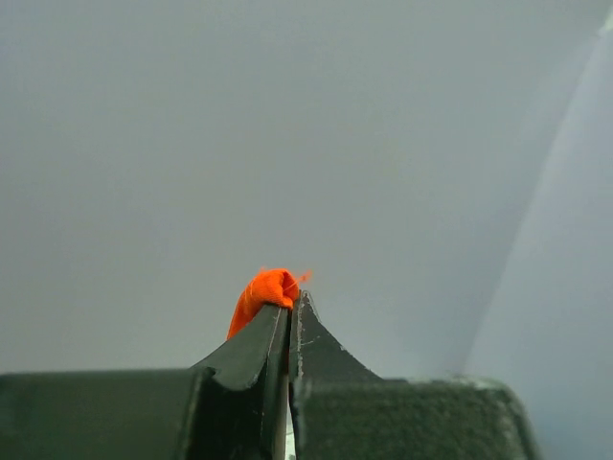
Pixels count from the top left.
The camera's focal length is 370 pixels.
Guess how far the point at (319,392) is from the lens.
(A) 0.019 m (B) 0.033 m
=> (B)
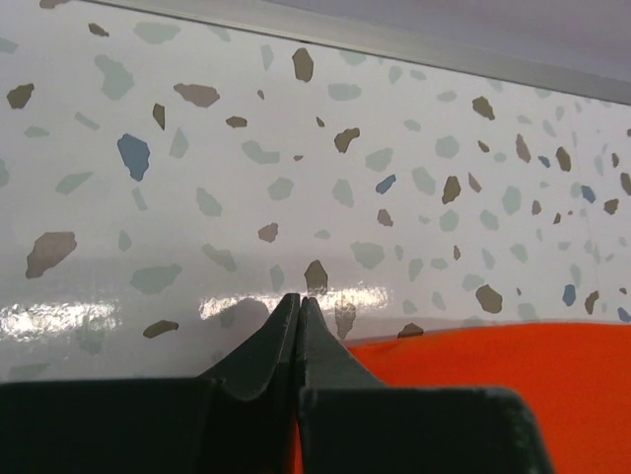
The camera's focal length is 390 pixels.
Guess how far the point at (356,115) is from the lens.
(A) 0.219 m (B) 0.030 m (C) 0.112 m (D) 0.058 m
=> (A)
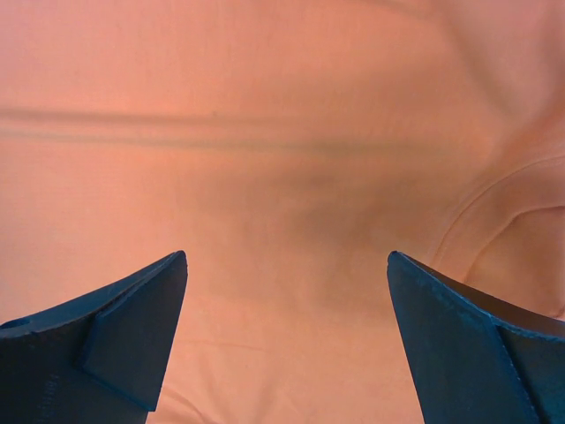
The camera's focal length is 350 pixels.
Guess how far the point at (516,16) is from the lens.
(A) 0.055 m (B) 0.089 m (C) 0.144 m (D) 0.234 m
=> (C)
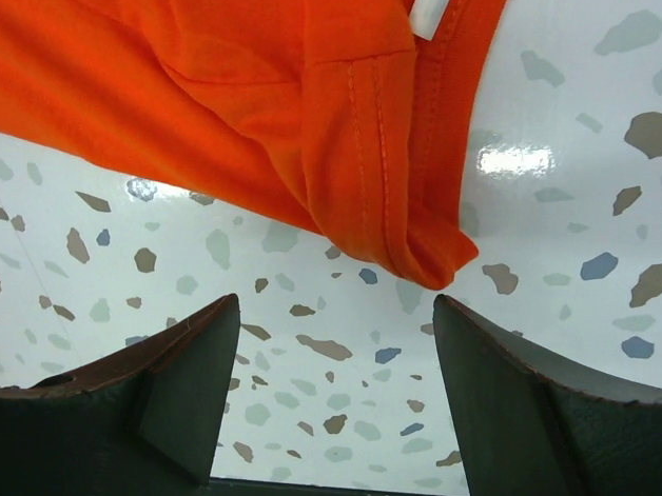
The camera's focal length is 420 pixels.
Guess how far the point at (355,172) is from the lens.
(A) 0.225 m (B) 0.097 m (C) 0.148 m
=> (C)
